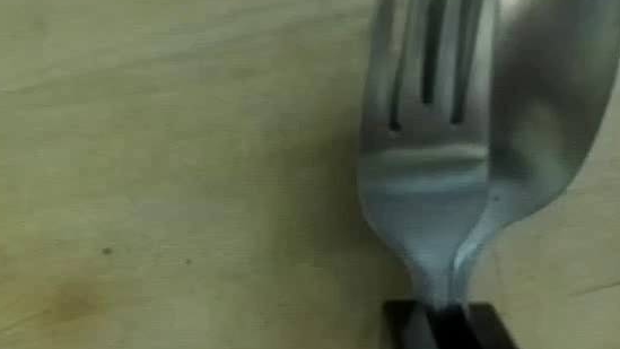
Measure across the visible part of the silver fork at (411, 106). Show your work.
True size: about 2.2 cm
Opposite edges: (364, 105), (487, 109)
Size in the image = sqrt((487 - 364)^2 + (109 - 105)^2) = 123 px
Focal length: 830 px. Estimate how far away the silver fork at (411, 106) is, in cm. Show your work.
Depth = focal length * true size / size in the image = 830 * 2.2 / 123 = 14.8 cm
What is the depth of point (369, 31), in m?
0.16
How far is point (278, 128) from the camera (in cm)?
16.7
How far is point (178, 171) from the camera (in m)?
0.17
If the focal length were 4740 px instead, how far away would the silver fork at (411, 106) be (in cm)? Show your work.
Depth = focal length * true size / size in the image = 4740 * 2.2 / 123 = 84.8 cm
